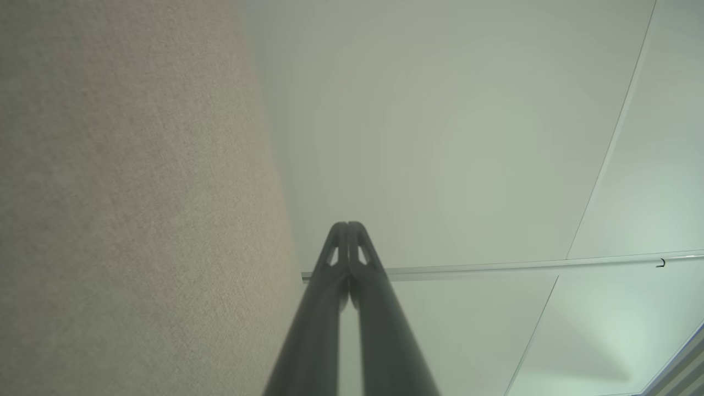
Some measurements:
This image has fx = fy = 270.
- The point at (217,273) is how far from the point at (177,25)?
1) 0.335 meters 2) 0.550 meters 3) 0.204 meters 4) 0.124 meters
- 3
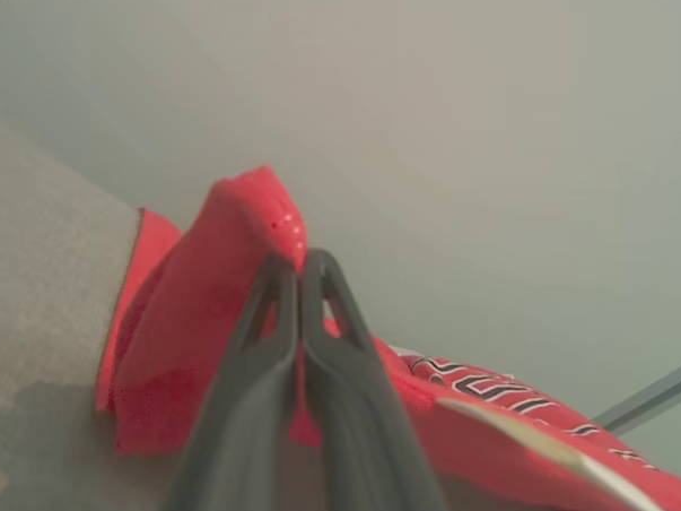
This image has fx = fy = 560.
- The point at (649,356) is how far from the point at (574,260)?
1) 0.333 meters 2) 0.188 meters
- 2
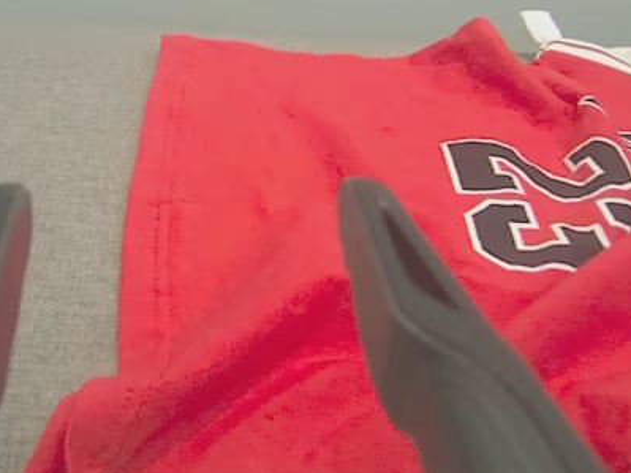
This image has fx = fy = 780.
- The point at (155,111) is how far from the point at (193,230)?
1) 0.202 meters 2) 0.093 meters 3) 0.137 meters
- 2
